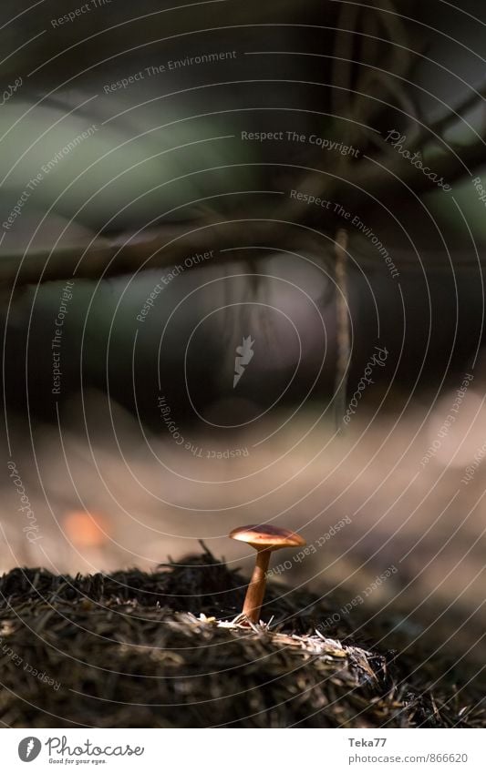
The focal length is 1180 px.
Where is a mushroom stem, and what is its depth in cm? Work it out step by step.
Pixel: (257, 586)
Opposite edges: (252, 622), (264, 548)
Size in the image = sqrt((264 - 252)^2 + (622 - 548)^2) = 75 px
Physical size: about 4.5 cm
Distance from the camera = focal length * physical size / size in the image = 1180 * 4.5 / 75 = 70.8 cm
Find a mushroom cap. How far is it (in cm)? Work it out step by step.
Pixel: (267, 536)
Opposite edges: (230, 533), (305, 541)
Size in the image = sqrt((305 - 230)^2 + (541 - 533)^2) = 75 px
Physical size: about 4.4 cm
Distance from the camera = focal length * physical size / size in the image = 1180 * 4.4 / 75 = 69.2 cm
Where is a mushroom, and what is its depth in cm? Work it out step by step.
Pixel: (263, 559)
Opposite edges: (248, 619), (270, 526)
Size in the image = sqrt((270 - 248)^2 + (619 - 526)^2) = 96 px
Physical size: about 5.6 cm
Distance from the camera = focal length * physical size / size in the image = 1180 * 5.6 / 96 = 68.8 cm
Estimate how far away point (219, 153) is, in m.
0.781
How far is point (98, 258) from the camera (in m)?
0.787
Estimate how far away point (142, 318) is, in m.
0.799
